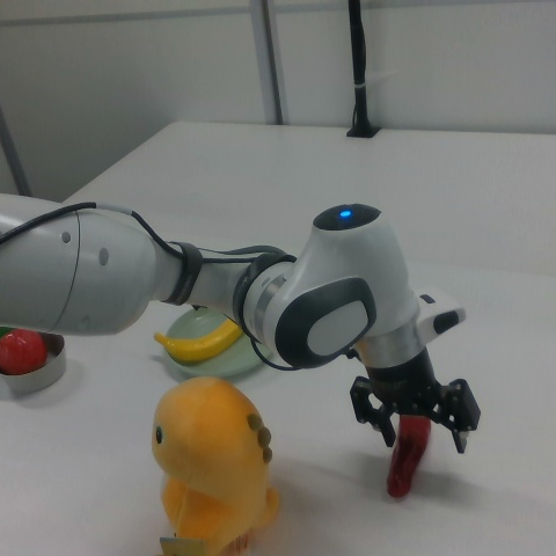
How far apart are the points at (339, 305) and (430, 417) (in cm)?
23.6
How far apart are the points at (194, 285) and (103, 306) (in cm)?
18.3
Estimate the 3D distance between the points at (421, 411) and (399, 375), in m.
0.074
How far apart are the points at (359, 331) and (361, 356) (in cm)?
8.4
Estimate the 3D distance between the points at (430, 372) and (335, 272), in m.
0.199
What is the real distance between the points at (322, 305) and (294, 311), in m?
0.027
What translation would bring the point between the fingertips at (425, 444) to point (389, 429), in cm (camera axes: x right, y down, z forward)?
-4.3, -1.6, 1.4
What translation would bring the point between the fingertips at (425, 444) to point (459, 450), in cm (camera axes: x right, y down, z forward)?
3.2, -0.1, -3.6
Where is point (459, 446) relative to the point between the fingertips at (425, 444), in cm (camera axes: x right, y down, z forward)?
3.1, -0.7, -3.9
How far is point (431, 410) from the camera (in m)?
0.824
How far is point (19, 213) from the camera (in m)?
0.545
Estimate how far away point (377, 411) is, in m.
0.894
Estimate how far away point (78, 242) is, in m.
0.564
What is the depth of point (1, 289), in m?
0.534
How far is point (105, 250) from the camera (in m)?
0.564
